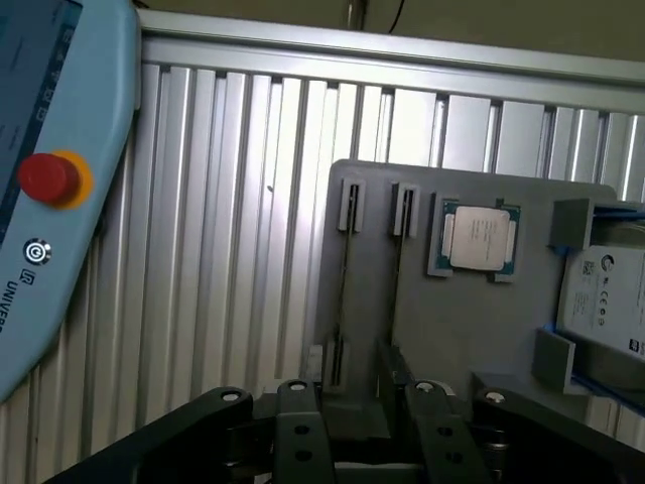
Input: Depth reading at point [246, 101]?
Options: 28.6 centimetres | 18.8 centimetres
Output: 28.6 centimetres
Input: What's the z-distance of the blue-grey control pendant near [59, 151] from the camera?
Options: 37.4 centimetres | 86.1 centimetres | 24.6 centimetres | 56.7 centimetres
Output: 24.6 centimetres
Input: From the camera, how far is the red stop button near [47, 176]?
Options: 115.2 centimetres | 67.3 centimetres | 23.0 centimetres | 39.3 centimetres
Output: 23.0 centimetres
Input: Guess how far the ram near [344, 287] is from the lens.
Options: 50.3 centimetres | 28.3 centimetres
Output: 28.3 centimetres
